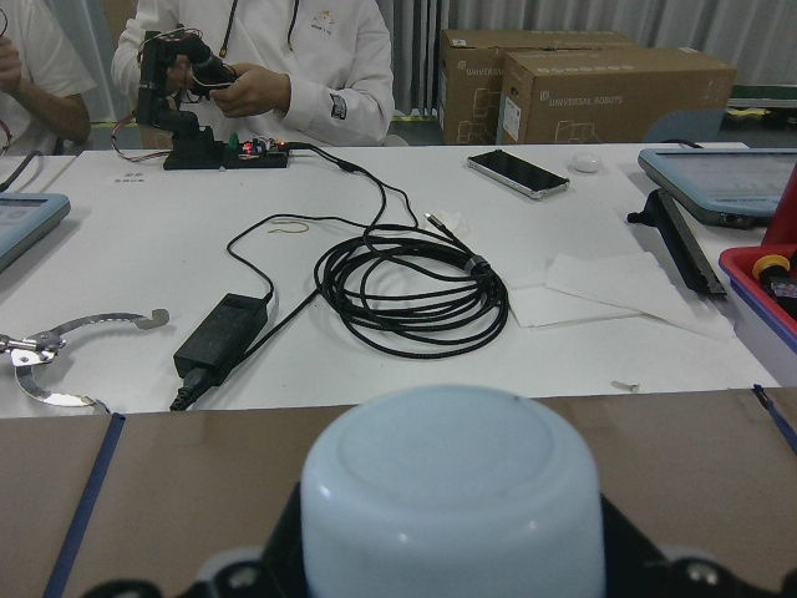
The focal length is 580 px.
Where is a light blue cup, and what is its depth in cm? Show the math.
Position in the image: (443, 491)
Opposite edges: (301, 492), (598, 492)
Span in pixels = 598 - 301 = 297 px
Physical span ≈ 6.0 cm
Distance from the camera = focal length · physical span / span in pixels = 580 · 6.0 / 297 = 11.7 cm
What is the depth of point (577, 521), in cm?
11.0
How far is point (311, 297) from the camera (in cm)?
65.9
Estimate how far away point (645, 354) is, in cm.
59.1
